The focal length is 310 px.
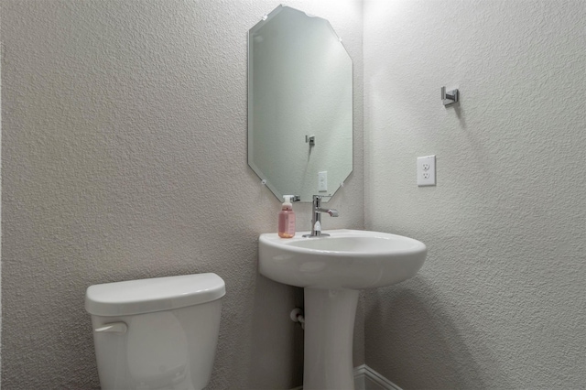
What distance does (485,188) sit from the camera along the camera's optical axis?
3.27ft

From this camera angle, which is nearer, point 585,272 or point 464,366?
point 585,272

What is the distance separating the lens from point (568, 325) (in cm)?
82

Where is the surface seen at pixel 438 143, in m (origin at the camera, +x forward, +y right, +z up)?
(1.15, 0.55, 0.19)

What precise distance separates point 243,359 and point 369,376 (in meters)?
0.63

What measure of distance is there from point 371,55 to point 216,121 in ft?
2.74

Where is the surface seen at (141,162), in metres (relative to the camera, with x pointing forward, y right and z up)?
(1.01, -0.50, 0.11)

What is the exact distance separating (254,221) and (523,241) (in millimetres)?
888

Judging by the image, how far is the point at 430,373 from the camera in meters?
1.15

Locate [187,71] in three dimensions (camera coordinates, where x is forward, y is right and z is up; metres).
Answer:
(1.09, -0.38, 0.44)

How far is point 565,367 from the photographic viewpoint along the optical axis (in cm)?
82

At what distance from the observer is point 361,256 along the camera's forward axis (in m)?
0.85

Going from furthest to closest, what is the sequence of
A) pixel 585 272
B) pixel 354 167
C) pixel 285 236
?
1. pixel 354 167
2. pixel 285 236
3. pixel 585 272

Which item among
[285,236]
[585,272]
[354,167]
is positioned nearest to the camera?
[585,272]

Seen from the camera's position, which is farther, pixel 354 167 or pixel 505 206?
pixel 354 167

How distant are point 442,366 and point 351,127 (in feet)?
3.42

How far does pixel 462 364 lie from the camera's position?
3.44 ft

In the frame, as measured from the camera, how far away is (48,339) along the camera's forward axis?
2.89ft

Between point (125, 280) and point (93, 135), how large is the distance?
47 centimetres

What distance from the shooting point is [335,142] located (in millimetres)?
1417

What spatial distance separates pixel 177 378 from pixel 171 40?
3.54 feet

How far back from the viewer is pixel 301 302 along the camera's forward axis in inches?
51.3

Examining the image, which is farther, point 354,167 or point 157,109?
point 354,167
